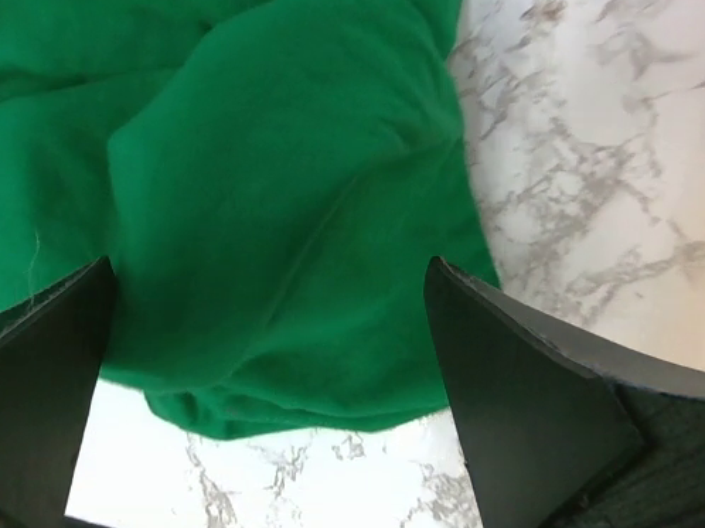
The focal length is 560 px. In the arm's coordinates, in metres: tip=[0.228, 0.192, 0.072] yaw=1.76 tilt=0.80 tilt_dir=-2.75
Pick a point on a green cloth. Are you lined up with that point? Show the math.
Green cloth: at (241, 79)
Where the gripper would land if lowered vertically: (267, 275)
Offset right in the picture ≈ -0.003 m
Offset up in the picture ≈ 0.049 m
Picture right, in the arm's axes = (cos(yaw), sin(yaw)) = (cos(1.76), sin(1.76)) = (-0.188, 0.982)
Picture up, in the arm's axes = (-sin(yaw), cos(yaw)) = (-0.982, -0.188)
Move = offset right × picture right + offset up × picture up = -0.003 × (-0.188, 0.982) + 0.049 × (-0.982, -0.188) = (-0.048, -0.012) m
Goal = tip + move = (0.228, 0.192) + (-0.048, -0.012) = (0.180, 0.180) m
Distance to move = √((-0.048)² + (-0.012)²) = 0.049 m
Lined up (within 0.02 m)? 0.049 ≥ 0.02, so no
